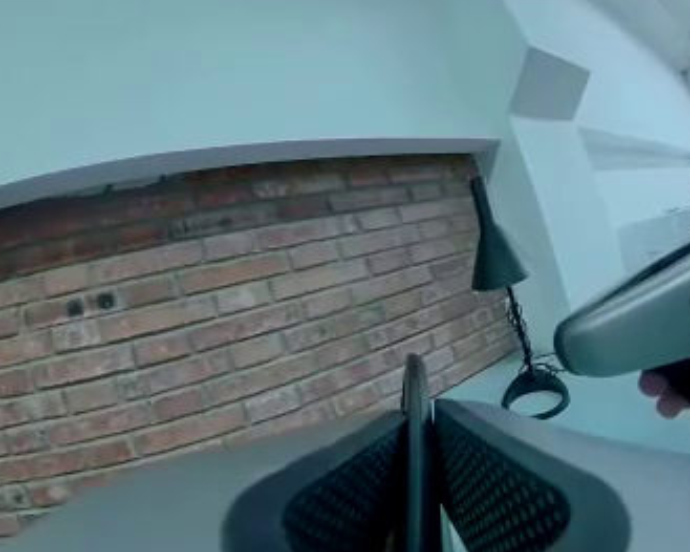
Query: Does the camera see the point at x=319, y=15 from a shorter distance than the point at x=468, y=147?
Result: yes
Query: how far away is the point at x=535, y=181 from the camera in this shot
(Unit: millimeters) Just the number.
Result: 755
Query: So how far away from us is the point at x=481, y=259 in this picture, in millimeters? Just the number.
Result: 576
